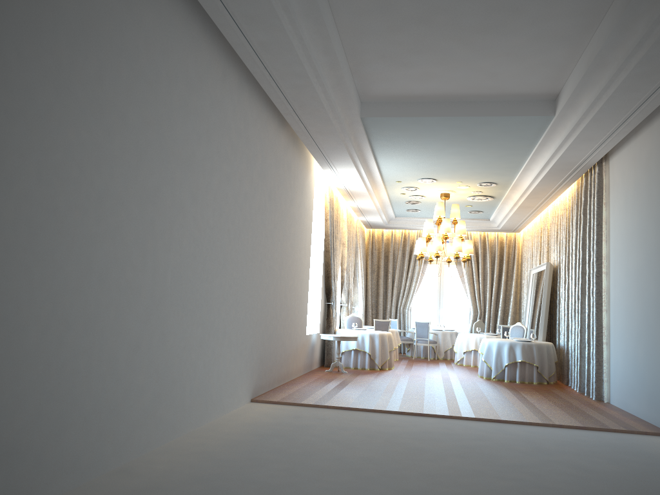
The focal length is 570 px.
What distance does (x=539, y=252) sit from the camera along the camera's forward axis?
1520 cm

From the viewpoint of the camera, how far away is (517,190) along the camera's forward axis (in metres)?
13.2

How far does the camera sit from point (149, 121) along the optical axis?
16.0 ft

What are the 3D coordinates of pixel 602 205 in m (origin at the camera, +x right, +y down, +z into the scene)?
(4.79, -0.74, 10.06)

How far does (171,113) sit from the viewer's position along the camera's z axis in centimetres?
527

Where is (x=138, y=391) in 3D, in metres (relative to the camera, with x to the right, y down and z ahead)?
(-1.62, 1.22, 4.85)

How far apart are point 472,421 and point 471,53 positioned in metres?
4.67

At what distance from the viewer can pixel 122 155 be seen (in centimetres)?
448

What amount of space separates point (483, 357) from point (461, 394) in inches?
114

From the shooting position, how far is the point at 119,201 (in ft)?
14.6

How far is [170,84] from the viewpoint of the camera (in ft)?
17.2

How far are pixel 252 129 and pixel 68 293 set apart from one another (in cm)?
429

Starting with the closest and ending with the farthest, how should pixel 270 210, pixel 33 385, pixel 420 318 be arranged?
pixel 33 385, pixel 270 210, pixel 420 318

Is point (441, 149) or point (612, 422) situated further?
point (441, 149)

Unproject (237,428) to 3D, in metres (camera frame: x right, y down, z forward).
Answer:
(-1.01, 1.97, 6.22)

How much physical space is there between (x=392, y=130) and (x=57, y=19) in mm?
6529

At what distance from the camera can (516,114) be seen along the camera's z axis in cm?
857

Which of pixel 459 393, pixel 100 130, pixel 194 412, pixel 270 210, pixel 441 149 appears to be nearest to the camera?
pixel 100 130

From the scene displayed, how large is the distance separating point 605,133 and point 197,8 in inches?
235

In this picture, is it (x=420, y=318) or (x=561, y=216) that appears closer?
(x=561, y=216)

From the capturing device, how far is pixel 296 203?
10194mm

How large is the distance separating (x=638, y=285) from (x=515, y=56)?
383 cm

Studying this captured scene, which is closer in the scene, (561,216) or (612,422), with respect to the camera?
(612,422)
